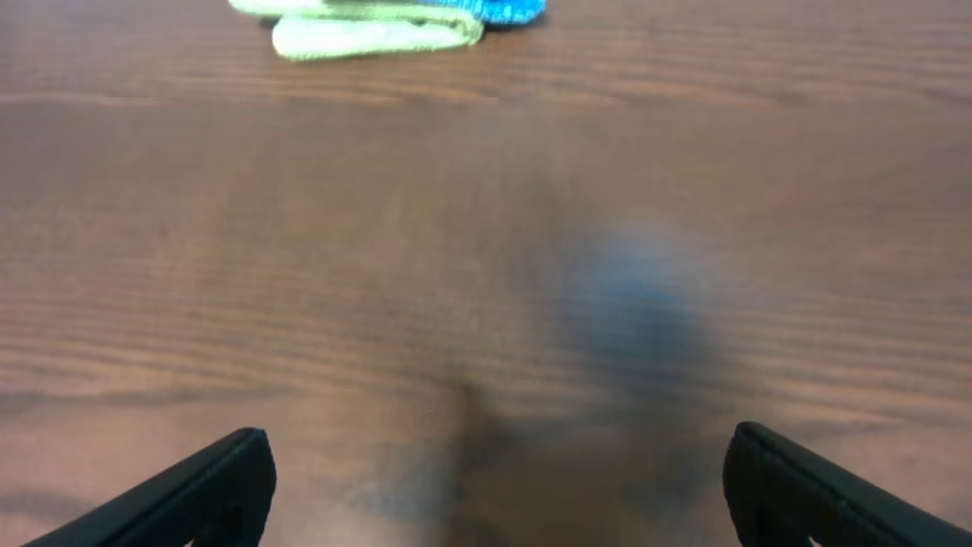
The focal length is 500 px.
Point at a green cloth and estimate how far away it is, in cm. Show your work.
Pixel: (325, 29)
Endpoints: (274, 30), (482, 30)
Size in the image = 482 − 274 = 208 px
True size ≈ 13.1 cm
Depth = focal length × true size ÷ size in the image = 500 × 13.1 ÷ 208 = 31.5 cm
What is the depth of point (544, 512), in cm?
18.5
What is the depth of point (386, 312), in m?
0.231
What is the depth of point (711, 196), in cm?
25.2
